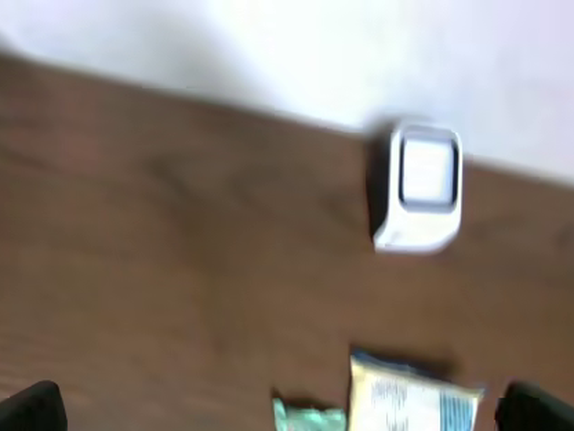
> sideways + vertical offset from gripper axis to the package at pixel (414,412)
5.0 in to the right and 9.6 in down.
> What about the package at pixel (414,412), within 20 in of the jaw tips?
Yes.
